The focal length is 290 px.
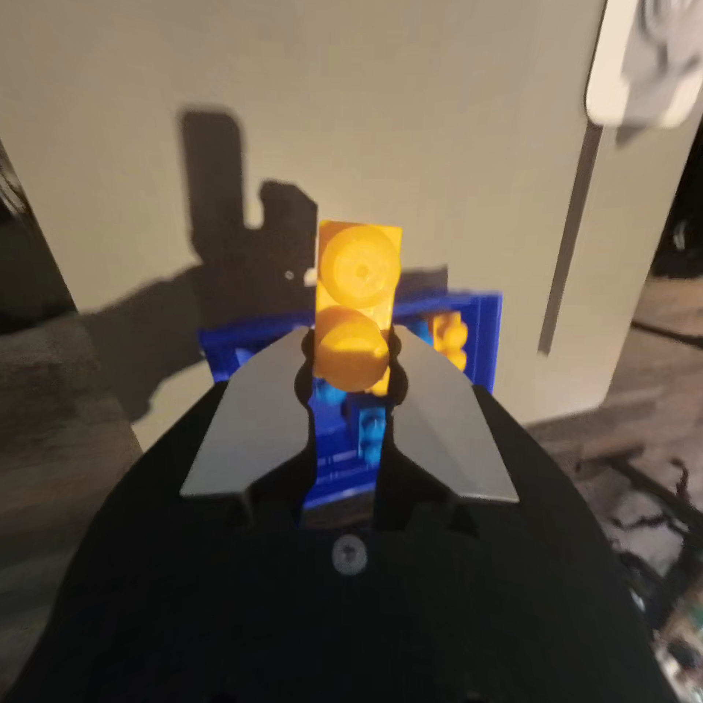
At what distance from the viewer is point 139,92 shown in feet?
0.801

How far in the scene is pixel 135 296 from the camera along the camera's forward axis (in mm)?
300

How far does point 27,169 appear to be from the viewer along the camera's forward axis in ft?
0.803

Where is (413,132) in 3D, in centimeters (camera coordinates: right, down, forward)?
(6.5, -22.8, 30.6)

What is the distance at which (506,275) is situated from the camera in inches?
15.77

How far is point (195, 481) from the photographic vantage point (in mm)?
64

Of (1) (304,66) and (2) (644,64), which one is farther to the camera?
(2) (644,64)

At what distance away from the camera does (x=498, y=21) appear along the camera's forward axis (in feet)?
0.942

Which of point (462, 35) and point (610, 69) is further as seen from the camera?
point (610, 69)

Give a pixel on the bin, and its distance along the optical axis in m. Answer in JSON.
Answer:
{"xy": [488, 334], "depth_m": 0.312}

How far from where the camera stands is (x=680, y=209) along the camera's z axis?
3.833ft

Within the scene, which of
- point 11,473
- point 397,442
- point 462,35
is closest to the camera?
point 397,442

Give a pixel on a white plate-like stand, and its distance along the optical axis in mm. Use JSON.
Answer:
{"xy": [646, 60], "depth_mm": 333}

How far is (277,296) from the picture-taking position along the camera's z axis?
0.336 metres

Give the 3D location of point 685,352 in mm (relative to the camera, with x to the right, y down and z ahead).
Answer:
(2009, 8, 1775)

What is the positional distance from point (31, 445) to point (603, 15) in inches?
67.36

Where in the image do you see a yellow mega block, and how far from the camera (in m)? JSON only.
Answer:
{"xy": [355, 300], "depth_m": 0.098}

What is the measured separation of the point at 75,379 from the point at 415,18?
129.1 centimetres

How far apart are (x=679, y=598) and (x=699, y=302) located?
59.95 inches

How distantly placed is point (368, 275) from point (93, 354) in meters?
1.237
